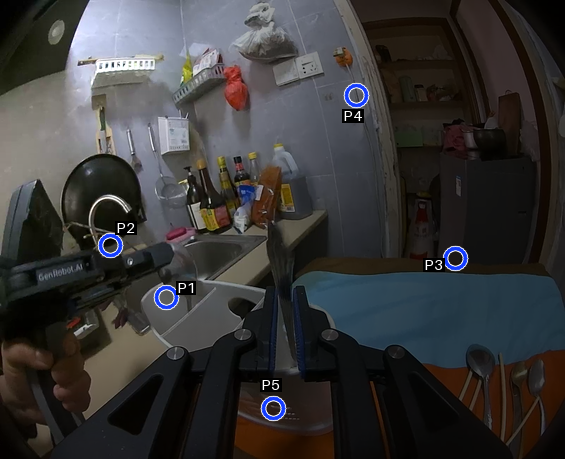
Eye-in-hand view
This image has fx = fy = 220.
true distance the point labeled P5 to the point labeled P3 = 125.9 centimetres
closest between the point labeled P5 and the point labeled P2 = the point labeled P5
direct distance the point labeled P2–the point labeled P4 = 94.2 centimetres
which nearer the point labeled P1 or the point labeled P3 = the point labeled P1
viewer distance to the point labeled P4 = 52.7 centimetres
